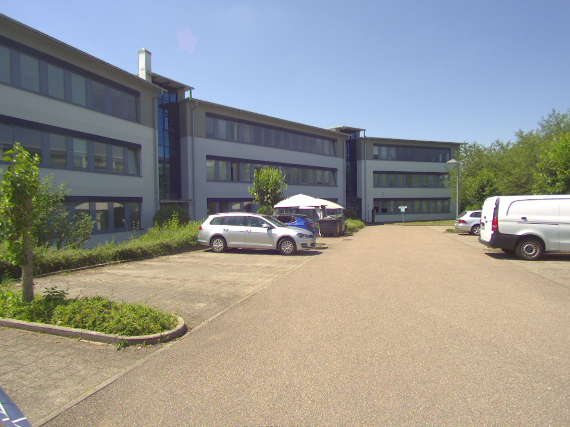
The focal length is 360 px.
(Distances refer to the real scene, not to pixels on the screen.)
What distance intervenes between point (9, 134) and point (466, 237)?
22.8 metres

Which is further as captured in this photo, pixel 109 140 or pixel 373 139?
pixel 373 139

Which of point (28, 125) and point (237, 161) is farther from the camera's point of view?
point (237, 161)

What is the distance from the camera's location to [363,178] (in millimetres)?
42202

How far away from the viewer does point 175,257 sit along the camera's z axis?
11653mm

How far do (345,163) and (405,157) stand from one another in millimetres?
9199

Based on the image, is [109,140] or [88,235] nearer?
[88,235]

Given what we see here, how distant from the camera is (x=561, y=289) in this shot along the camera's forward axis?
6.59 meters

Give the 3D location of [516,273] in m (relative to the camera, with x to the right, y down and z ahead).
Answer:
(5.22, 1.33, 8.22)

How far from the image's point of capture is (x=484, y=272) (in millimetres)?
8367

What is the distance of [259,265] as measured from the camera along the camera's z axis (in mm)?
9933

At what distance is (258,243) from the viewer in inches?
498

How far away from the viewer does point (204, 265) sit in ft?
32.7

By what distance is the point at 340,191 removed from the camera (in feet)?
131

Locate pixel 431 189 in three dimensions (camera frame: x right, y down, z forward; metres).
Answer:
(18.71, -3.06, 46.22)

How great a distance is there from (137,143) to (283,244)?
13949mm

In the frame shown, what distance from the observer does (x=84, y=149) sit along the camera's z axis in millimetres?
18210

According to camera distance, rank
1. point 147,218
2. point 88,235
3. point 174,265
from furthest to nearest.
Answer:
point 147,218
point 88,235
point 174,265

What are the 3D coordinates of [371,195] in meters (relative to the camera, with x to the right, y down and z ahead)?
(10.23, -2.04, 42.66)

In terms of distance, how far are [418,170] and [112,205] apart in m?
37.1

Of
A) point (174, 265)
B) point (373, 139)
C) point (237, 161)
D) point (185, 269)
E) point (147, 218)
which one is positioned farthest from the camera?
point (373, 139)

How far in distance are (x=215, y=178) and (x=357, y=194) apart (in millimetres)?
20859

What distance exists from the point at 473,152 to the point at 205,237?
32548mm
